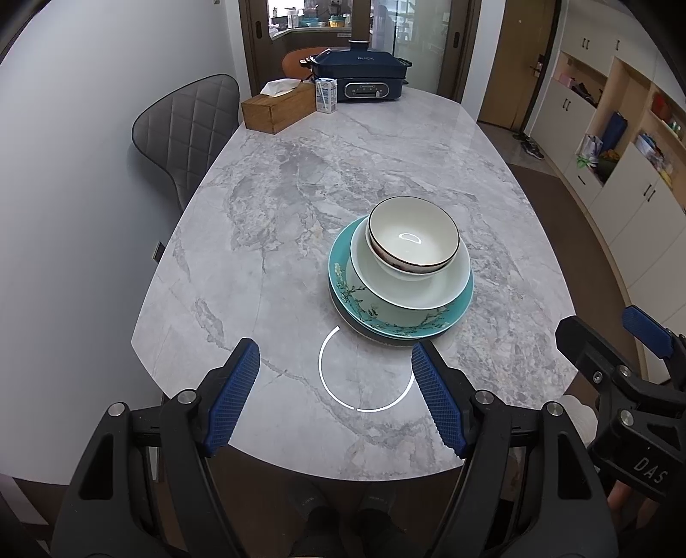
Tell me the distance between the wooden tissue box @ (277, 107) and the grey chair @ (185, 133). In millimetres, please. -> 405 mm
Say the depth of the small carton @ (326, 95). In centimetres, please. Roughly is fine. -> 67 cm
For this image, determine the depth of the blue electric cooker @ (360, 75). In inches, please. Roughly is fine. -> 27 in
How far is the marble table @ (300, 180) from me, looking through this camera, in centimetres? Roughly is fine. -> 54 cm
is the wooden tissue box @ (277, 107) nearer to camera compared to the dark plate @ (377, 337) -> No
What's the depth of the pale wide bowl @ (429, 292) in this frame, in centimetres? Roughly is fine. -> 32 cm
